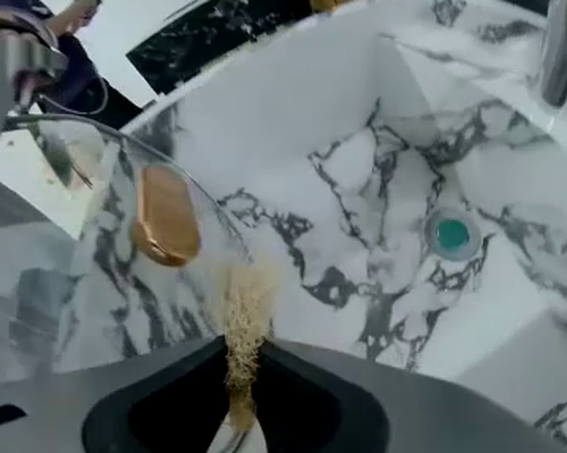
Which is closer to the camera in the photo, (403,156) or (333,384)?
(333,384)

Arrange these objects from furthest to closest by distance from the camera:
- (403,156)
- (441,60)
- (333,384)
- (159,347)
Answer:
1. (403,156)
2. (441,60)
3. (159,347)
4. (333,384)

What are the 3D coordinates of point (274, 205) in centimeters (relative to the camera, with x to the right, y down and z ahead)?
(-1.1, -2.9, 32.0)

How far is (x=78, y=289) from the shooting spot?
0.118 meters

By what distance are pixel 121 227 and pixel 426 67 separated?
0.322 meters

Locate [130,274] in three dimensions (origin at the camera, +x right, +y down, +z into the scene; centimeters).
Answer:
(-11.7, 3.9, 16.0)

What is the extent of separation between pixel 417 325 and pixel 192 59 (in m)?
0.741

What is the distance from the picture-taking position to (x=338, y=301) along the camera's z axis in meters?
0.234

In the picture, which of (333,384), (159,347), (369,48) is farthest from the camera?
(369,48)

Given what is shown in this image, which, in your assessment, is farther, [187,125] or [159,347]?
[187,125]

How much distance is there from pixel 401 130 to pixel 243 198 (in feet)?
0.795

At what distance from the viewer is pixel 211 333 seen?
0.777 feet

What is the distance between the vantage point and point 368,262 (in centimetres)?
24.6

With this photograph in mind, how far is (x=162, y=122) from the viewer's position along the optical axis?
0.235m

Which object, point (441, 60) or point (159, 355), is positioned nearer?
point (159, 355)

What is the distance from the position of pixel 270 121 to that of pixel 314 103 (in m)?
0.062

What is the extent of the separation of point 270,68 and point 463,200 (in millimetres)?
260

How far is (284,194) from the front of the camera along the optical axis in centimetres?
32.5

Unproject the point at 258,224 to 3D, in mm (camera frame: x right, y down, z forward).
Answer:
(-32, -3, 311)

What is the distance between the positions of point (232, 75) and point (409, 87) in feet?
0.654

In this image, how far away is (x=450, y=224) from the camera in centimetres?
23.9

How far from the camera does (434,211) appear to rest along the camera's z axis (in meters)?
0.251

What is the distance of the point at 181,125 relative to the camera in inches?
9.75
